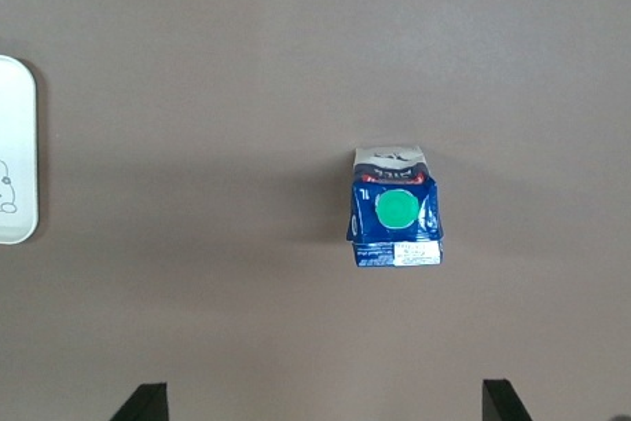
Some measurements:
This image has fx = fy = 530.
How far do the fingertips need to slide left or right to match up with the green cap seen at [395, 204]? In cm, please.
4.3 right
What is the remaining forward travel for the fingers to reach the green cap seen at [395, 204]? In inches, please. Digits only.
11.9
